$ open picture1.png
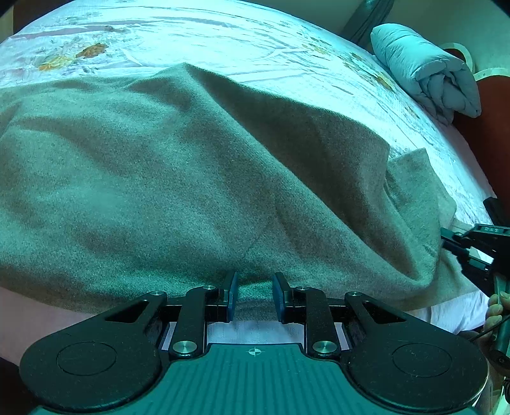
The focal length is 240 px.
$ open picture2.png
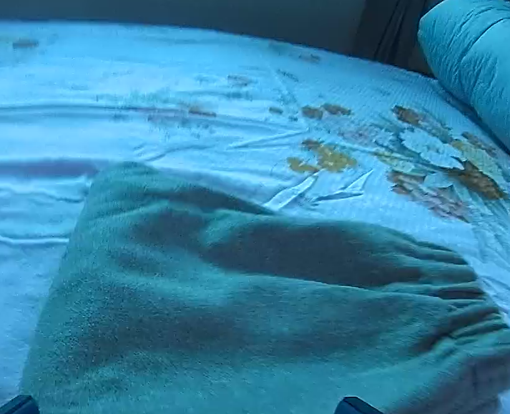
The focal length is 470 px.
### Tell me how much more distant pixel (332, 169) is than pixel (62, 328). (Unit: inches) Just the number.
13.4

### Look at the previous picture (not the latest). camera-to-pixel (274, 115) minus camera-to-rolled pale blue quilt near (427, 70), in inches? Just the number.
-17.0

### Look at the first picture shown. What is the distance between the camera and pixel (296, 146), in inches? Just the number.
8.2

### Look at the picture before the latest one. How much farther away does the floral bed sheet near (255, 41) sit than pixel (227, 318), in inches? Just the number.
12.6

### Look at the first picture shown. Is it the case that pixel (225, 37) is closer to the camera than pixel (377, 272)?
No

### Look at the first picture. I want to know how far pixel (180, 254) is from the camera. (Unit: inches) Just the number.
5.4

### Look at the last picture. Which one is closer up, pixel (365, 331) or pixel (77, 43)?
pixel (365, 331)

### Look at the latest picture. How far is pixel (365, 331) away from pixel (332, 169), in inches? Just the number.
12.5

